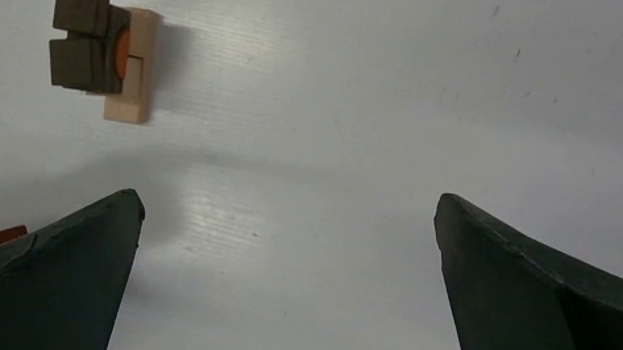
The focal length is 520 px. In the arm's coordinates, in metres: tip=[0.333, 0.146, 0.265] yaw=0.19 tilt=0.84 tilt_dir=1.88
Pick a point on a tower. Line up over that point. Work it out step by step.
Tower: at (82, 62)
Going straight down, the gripper lands at: (343, 150)
Error right in the picture ≈ -0.161 m
Error up in the picture ≈ 0.061 m
Picture right, in the arm's axes = (cos(yaw), sin(yaw)) = (cos(0.19), sin(0.19)) = (0.982, 0.189)
Picture up, in the arm's axes = (-sin(yaw), cos(yaw)) = (-0.189, 0.982)
Move = error right × picture right + error up × picture up = -0.161 × (0.982, 0.189) + 0.061 × (-0.189, 0.982) = (-0.170, 0.029) m
Target = tip + move = (0.333, 0.146) + (-0.170, 0.029) = (0.163, 0.175) m
Distance to move = √((-0.170)² + 0.029²) = 0.172 m
Lined up before moving (within 0.02 m)? 0.172 ≥ 0.02, so no
